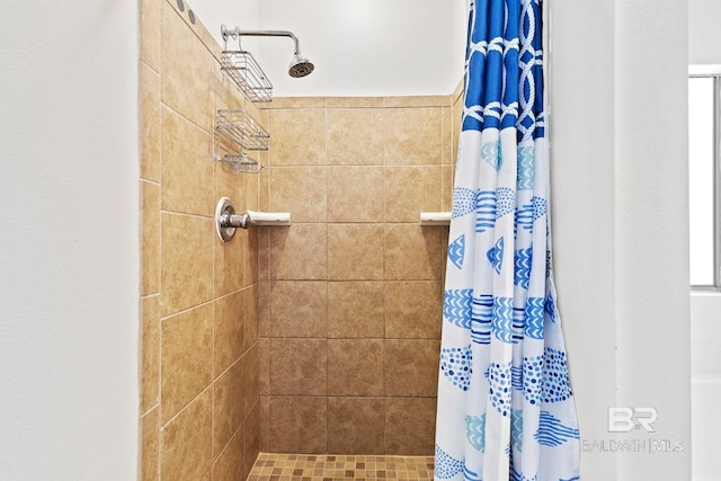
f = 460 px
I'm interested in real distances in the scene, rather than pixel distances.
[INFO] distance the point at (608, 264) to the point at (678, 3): 520 millimeters
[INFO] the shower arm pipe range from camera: 1602 millimeters
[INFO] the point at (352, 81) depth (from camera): 2025 millimeters
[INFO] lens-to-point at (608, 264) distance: 912 millimeters
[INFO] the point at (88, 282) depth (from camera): 945 millimeters
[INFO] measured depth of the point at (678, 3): 894 millimeters
